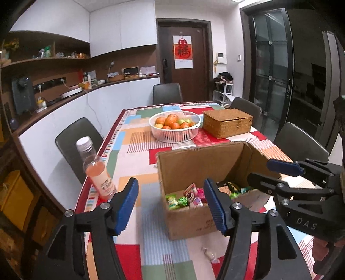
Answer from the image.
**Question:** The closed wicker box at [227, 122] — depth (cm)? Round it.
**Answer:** about 57 cm

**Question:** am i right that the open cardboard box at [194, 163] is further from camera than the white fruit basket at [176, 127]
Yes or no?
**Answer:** no

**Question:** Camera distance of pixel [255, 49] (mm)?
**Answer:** about 1177 mm

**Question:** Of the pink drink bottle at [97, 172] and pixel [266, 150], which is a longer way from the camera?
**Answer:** pixel [266, 150]

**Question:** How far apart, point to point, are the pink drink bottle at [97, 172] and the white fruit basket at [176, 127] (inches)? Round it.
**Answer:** about 15 in

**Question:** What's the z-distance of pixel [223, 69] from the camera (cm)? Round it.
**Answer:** about 200 cm

